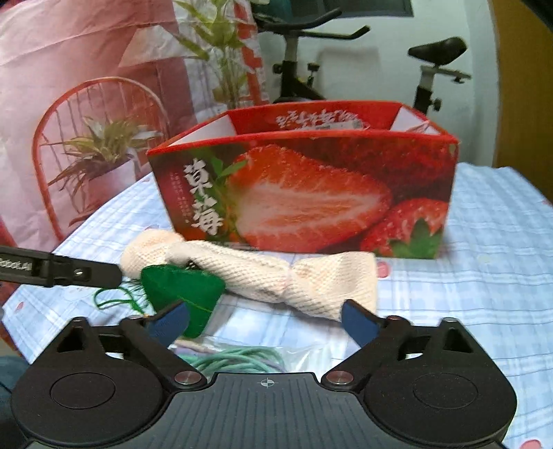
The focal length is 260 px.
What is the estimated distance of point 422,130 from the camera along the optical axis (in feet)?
0.719

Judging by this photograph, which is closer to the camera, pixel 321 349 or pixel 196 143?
pixel 321 349

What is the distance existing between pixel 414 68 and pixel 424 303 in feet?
3.964

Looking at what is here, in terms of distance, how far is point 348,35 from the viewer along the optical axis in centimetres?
86.6

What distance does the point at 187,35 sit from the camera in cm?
59.7

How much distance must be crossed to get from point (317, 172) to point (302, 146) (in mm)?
26

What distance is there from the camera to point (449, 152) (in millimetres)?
162

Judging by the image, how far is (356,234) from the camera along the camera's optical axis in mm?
238

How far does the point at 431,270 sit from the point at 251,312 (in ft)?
0.588

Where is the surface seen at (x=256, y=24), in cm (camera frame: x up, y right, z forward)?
(90.2, -3.5, 78.6)

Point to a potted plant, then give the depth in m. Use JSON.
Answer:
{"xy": [100, 149], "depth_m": 0.527}

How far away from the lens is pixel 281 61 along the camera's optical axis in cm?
97.0

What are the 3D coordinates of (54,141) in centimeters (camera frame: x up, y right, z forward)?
(23.5, -49.1, 41.7)

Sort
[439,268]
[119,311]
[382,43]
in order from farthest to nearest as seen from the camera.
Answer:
1. [382,43]
2. [119,311]
3. [439,268]

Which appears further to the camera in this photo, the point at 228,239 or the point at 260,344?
the point at 228,239

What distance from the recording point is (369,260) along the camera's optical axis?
0.205 m

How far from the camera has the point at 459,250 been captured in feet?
0.740

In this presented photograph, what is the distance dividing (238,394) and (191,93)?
0.851m
